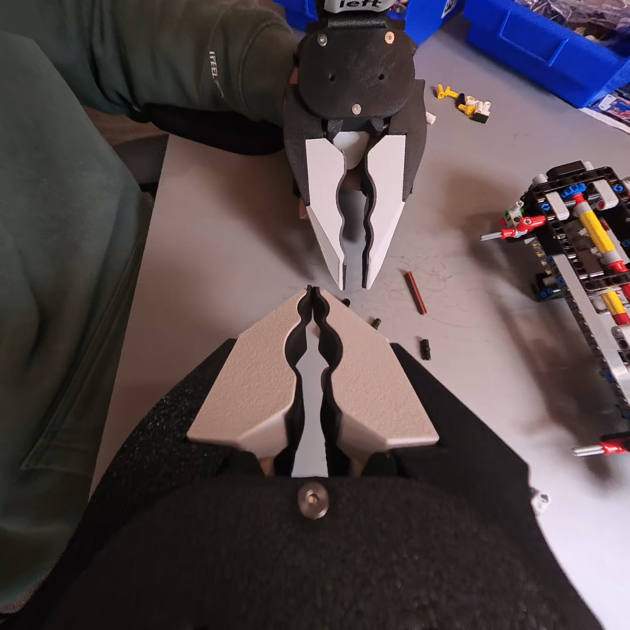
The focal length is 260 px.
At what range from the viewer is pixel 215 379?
0.261ft

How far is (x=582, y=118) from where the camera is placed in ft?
1.011

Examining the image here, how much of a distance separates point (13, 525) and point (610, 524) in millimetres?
385

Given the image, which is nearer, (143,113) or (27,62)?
(27,62)

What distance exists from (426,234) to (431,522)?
24.6 cm

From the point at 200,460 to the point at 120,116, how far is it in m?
0.567

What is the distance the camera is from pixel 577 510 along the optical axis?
0.167m

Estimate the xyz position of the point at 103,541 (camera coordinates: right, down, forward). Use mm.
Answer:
(-38, 41, 47)

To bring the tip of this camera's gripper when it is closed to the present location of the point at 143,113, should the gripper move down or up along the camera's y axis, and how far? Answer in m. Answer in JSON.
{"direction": "up", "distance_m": 0.231}

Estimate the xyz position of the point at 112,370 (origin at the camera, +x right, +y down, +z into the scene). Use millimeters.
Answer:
(-164, 45, 214)

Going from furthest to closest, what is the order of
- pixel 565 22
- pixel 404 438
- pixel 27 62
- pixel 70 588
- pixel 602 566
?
pixel 565 22, pixel 27 62, pixel 602 566, pixel 404 438, pixel 70 588

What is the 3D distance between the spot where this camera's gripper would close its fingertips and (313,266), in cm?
8.9

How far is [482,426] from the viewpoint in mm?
67

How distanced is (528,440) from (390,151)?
0.712 feet

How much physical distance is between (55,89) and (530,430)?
1.379 ft

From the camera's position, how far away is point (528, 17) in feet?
0.969

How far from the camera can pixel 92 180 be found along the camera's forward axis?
20.8cm

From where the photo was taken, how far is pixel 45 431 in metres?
0.183

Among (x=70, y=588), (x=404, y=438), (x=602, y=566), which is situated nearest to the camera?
(x=70, y=588)

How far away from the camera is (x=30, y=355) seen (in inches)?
6.85

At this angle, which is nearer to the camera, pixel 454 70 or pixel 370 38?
pixel 370 38

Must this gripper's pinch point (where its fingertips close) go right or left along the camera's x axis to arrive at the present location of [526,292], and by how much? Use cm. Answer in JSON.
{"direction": "right", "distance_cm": 18.0}

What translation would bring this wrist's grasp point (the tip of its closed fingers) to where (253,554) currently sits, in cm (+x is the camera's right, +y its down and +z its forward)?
(-1.0, 5.3, -11.0)

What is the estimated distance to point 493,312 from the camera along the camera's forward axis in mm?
219

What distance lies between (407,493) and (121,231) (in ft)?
0.941

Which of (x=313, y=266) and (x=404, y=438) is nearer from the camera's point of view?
(x=404, y=438)

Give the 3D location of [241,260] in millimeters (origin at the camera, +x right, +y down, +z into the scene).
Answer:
(-66, -50, 240)
